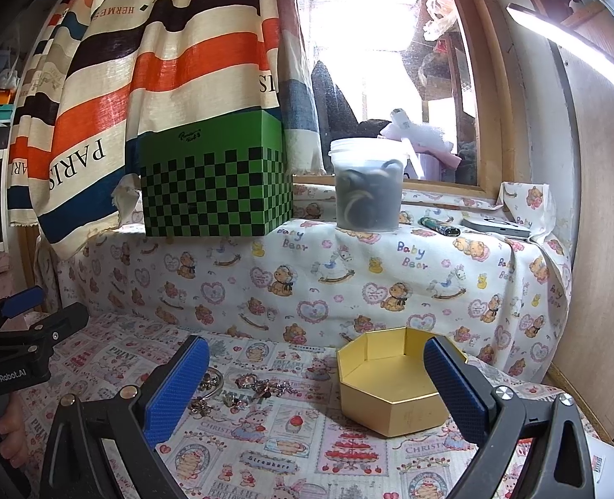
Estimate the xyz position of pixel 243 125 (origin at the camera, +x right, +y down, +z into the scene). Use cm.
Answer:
(-6.4, -12.5, 23.3)

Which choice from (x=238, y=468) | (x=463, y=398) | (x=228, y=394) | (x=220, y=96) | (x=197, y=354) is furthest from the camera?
(x=220, y=96)

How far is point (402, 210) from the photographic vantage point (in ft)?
1.15

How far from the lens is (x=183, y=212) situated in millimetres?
271

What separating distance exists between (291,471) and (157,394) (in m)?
0.14

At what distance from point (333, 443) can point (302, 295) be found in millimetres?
168

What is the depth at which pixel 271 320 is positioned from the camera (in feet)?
1.01

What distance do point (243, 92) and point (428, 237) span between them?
0.33 meters

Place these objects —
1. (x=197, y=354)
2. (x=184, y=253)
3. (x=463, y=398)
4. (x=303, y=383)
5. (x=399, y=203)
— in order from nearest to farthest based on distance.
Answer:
1. (x=463, y=398)
2. (x=197, y=354)
3. (x=303, y=383)
4. (x=399, y=203)
5. (x=184, y=253)

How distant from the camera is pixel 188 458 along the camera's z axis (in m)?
0.13

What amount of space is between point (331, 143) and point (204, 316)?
0.28m

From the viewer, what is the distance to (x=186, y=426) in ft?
0.55

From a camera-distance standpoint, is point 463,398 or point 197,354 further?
point 197,354

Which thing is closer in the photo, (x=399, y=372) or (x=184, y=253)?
(x=399, y=372)

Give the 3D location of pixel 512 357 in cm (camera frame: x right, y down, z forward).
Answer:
(29.4, 15.1, 25.6)

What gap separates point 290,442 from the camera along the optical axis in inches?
6.33

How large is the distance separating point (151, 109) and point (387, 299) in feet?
1.48

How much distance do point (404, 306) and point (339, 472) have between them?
0.19 m

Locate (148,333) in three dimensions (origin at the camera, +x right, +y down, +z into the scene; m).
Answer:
(-0.229, 0.117, 0.305)

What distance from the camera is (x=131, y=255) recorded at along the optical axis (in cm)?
32.8

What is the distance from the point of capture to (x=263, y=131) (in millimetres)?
238

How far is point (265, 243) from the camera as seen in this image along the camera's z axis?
0.933 ft

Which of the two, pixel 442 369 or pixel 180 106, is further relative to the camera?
pixel 180 106
